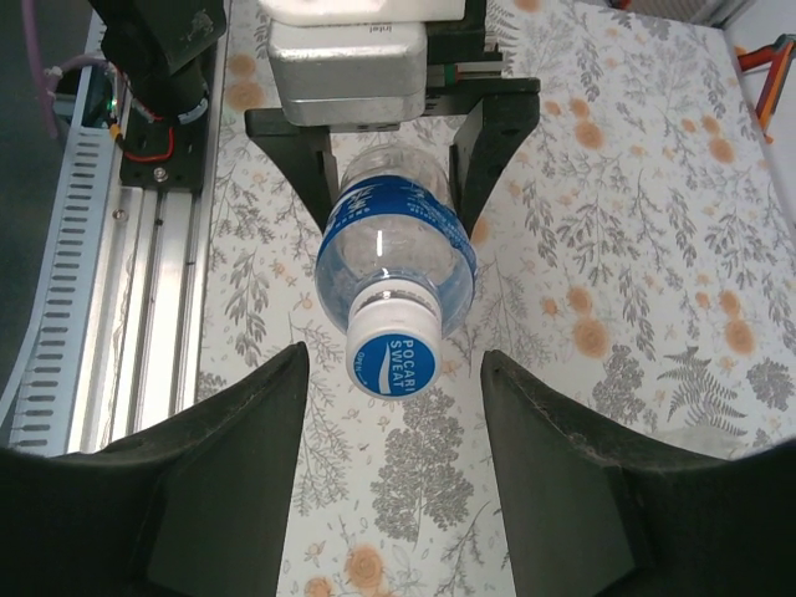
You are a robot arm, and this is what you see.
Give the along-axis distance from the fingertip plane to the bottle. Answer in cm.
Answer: 3.4
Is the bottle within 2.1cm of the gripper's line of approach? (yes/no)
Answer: yes
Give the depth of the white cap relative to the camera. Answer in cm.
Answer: 13.9
